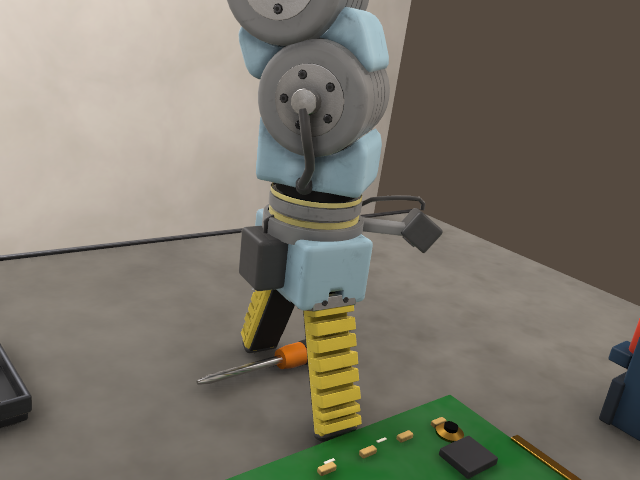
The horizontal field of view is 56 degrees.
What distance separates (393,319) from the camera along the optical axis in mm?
602

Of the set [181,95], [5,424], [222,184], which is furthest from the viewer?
[222,184]

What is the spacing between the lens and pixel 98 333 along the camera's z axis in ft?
1.645

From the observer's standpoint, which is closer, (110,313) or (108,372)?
(108,372)

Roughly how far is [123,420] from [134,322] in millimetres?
136

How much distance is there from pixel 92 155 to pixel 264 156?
2.156 m

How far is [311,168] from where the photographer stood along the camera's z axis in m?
0.360

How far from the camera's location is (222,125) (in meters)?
2.650

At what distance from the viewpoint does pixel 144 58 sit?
2.336 metres

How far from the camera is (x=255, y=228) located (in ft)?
1.335

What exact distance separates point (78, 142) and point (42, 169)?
0.165 m

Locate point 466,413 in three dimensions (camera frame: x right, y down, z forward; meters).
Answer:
(0.110, 0.130, 0.452)

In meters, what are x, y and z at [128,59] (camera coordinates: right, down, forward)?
(-0.732, -0.690, 2.299)

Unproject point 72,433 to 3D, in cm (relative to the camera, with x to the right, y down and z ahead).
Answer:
(-15.8, 12.4, 38.5)

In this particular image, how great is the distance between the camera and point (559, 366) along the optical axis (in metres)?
0.558

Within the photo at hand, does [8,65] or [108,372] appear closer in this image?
[108,372]

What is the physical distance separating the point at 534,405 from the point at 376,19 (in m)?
0.326

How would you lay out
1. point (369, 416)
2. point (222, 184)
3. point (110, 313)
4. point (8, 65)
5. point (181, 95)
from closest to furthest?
point (369, 416)
point (110, 313)
point (8, 65)
point (181, 95)
point (222, 184)

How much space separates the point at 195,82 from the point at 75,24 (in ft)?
1.692

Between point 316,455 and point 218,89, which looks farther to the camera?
point 218,89

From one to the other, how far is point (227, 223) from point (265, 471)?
8.290 ft

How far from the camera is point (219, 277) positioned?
0.639 metres

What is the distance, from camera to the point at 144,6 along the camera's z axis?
7.438 ft
